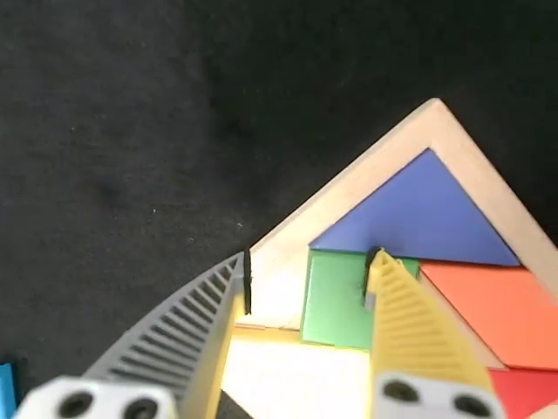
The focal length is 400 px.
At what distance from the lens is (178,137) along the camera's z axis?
5.08 inches

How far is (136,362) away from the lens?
83 millimetres

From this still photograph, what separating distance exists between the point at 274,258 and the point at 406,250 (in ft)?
0.143

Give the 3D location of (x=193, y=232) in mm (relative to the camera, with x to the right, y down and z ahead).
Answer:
(-27, 10, 139)

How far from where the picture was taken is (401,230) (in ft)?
0.417

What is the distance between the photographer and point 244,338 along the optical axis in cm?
14.1

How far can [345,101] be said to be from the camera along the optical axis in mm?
122

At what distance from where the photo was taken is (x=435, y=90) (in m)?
0.119

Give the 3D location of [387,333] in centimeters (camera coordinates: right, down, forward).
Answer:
(2.8, 3.0, 9.4)

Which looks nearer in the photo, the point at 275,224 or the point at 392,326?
the point at 392,326

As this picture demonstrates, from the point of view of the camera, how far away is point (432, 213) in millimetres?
124

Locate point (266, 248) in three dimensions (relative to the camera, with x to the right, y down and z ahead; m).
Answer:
(-0.001, 0.015, 0.135)

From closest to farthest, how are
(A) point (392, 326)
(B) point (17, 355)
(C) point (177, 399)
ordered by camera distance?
1. (C) point (177, 399)
2. (A) point (392, 326)
3. (B) point (17, 355)

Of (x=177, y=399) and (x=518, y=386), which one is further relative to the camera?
(x=518, y=386)

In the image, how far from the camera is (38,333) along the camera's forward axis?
15.6cm

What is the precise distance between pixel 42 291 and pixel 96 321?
0.075ft

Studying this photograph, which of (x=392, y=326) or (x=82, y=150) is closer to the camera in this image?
(x=392, y=326)

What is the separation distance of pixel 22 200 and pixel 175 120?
63mm

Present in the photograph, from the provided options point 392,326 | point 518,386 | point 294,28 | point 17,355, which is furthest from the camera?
point 17,355

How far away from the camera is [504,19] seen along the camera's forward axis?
113mm

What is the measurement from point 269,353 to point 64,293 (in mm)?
80

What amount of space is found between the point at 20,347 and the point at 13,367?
0.038 feet

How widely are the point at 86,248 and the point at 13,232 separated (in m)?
0.027
